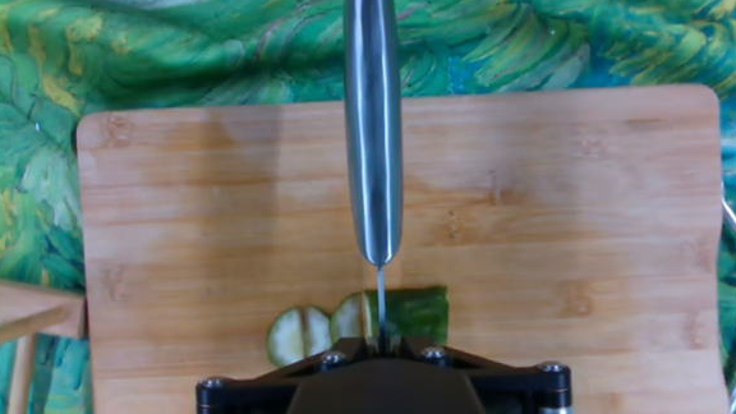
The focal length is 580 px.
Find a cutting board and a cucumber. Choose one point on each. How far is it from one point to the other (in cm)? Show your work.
Cutting board: at (564, 214), depth ≈ 30.0 cm
Cucumber: at (299, 341), depth ≈ 29.7 cm
Offset across the image ≈ 15.2 cm
Depth offset = 30.0 - 29.7 = 0.3 cm
Distance = sqrt(offset across the image^2 + depth offset^2) = sqrt(15.2^2 + 0.3^2) = 15.2 cm
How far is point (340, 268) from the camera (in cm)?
30.3
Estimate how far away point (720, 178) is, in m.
0.300
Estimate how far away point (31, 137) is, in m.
0.319
